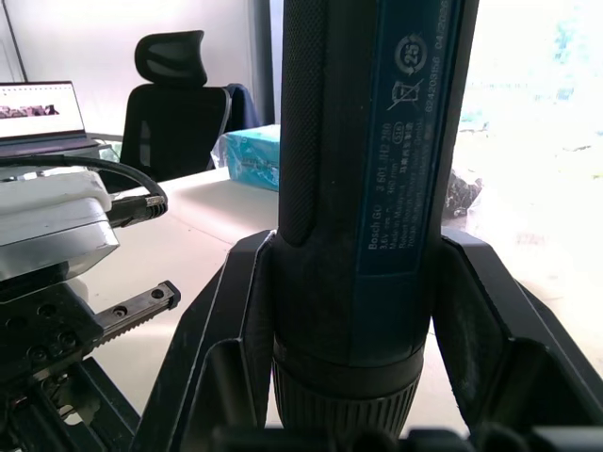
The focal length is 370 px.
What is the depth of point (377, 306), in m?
0.073
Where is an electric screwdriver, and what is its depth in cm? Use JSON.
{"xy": [371, 98], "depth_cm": 6.1}
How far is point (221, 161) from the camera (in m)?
0.685
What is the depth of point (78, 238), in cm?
11.3
